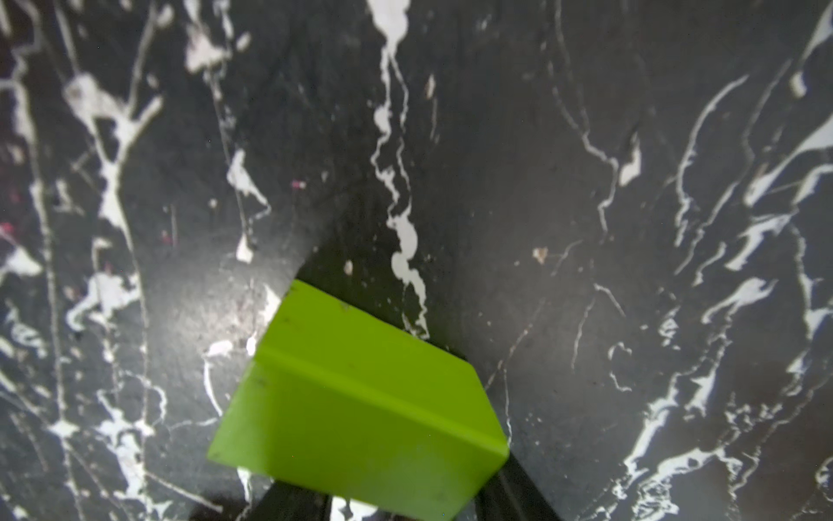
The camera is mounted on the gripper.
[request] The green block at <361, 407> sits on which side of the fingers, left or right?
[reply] Left
